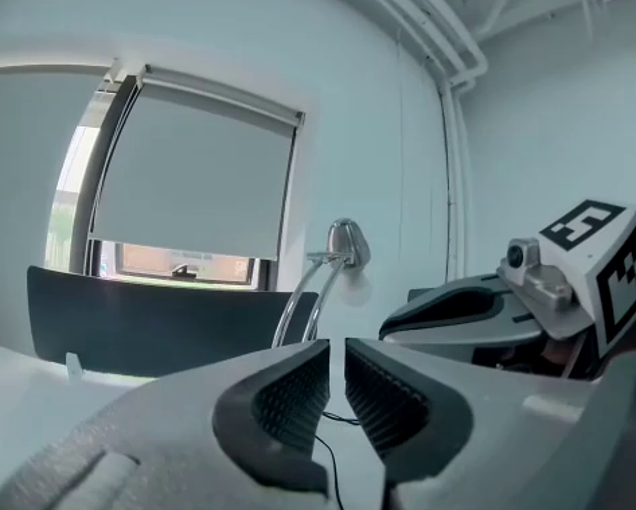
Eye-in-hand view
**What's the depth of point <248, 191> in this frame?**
Roughly 0.786 m.

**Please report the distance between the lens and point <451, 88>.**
It's 1.267 m away.

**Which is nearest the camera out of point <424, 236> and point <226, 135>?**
Pretty sure it's point <226, 135>.

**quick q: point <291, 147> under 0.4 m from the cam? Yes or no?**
No.

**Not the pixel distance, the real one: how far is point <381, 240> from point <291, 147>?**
My estimate is 0.599 m.

